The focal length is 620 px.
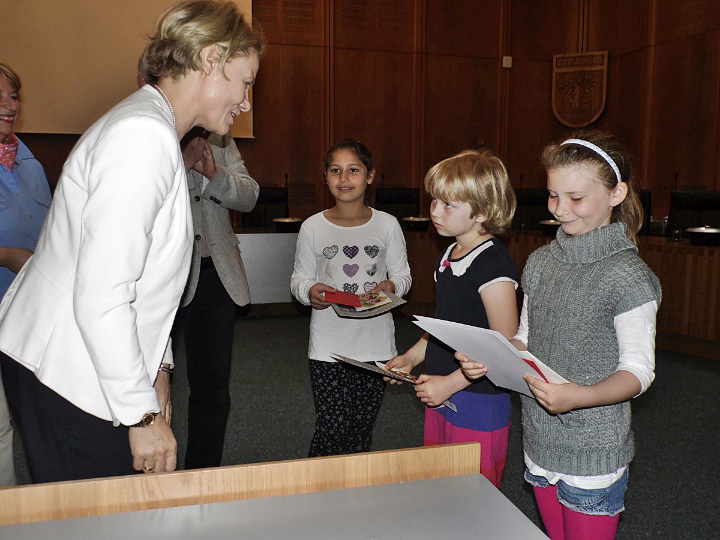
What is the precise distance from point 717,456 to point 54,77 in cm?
722

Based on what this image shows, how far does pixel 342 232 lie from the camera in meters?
2.20

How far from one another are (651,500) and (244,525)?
220 cm

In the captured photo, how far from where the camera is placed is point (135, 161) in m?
0.98

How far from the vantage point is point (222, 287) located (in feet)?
7.06

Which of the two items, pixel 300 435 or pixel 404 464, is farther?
pixel 300 435

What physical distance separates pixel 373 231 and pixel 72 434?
1.30 m

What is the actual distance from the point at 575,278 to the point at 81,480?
103cm

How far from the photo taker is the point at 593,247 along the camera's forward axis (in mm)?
1334

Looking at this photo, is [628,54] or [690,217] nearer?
[690,217]

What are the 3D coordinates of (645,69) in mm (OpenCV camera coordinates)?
(3451, -2422, 7445)

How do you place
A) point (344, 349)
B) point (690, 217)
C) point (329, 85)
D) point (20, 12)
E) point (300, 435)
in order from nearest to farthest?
1. point (344, 349)
2. point (300, 435)
3. point (690, 217)
4. point (20, 12)
5. point (329, 85)

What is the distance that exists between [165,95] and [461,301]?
92cm

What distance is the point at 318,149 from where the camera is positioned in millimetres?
8055

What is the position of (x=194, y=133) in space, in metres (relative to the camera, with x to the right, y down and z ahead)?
(-0.49, -0.41, 1.84)

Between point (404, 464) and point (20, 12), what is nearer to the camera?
point (404, 464)

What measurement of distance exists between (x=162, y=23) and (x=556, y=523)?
1.36 metres

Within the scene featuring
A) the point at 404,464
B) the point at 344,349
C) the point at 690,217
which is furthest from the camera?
the point at 690,217

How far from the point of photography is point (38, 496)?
868 millimetres

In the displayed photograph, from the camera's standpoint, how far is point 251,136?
7.70 m

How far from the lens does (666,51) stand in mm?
7223

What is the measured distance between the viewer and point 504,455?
1741 millimetres

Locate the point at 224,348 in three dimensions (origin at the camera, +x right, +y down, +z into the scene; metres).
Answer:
(-0.48, 0.28, 2.18)
